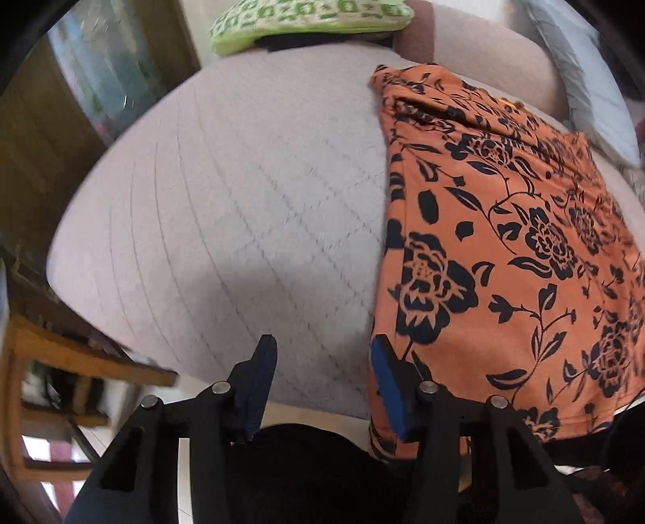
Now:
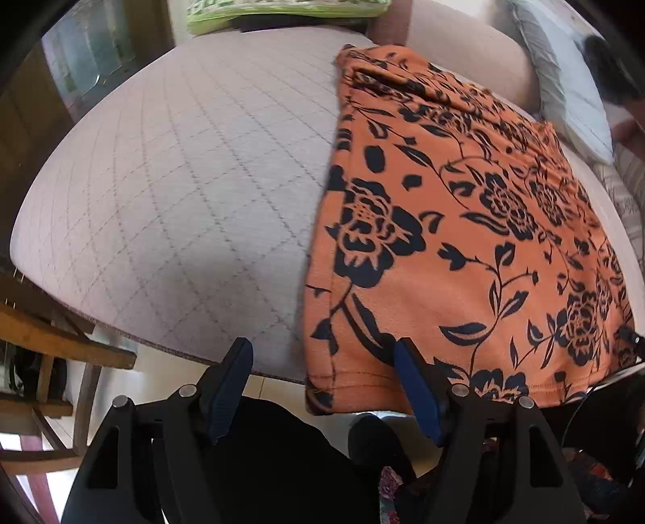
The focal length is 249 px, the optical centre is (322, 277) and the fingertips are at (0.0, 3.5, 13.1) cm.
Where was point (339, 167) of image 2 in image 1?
[397, 221]
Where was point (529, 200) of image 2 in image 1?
[569, 231]
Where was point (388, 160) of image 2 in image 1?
[440, 207]
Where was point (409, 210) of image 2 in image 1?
[463, 263]
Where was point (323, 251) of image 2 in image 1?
[386, 313]
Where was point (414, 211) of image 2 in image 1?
[467, 264]
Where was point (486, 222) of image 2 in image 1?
[532, 266]
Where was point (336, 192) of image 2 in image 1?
[396, 250]
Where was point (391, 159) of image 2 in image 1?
[444, 205]
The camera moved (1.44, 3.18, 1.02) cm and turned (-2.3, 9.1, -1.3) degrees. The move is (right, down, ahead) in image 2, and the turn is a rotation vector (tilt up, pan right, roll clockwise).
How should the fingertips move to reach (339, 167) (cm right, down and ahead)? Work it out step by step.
In image 1: (397, 221)
Lens distortion: too large to triangulate
Depth ~ 16.4 cm
Right of the camera ~ 1.2 cm
Down from the camera ~ -7.8 cm
Offset = (right, down, depth) - fingertips = (1.2, -7.8, 16.4) - (0.0, 3.5, 13.1) = (1.2, -11.3, 3.3) cm
Between the fingers? no
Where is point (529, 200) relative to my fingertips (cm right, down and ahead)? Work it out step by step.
In image 1: (569, 231)
Lens distortion: too large to triangulate
Depth ~ 18.5 cm
Right of the camera ~ 21.9 cm
Down from the camera ~ -8.1 cm
Offset = (right, down, depth) - fingertips = (21.9, -8.1, 18.5) - (0.0, 3.5, 13.1) = (21.9, -11.6, 5.4) cm
Between the fingers? no
